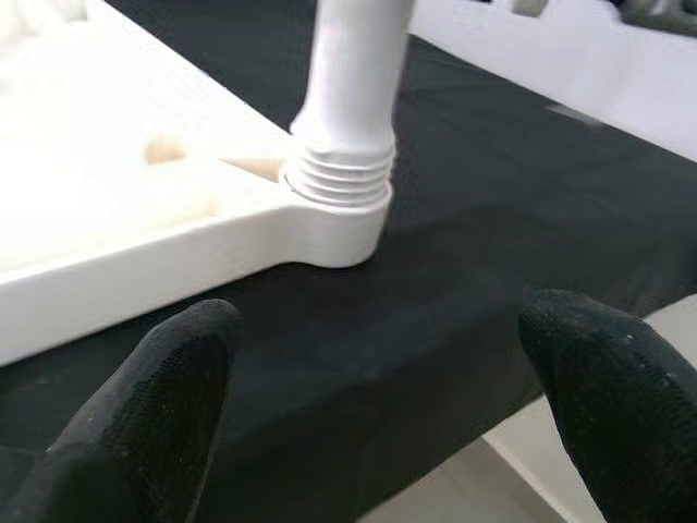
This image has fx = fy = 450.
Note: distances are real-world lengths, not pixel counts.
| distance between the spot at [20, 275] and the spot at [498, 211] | 26.8cm |
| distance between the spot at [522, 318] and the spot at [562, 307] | 1.2cm |
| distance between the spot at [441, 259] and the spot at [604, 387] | 17.4cm |
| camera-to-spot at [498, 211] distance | 30.4cm |
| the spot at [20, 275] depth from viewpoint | 14.6cm |
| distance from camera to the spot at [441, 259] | 24.4cm |
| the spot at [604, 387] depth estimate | 7.1cm |
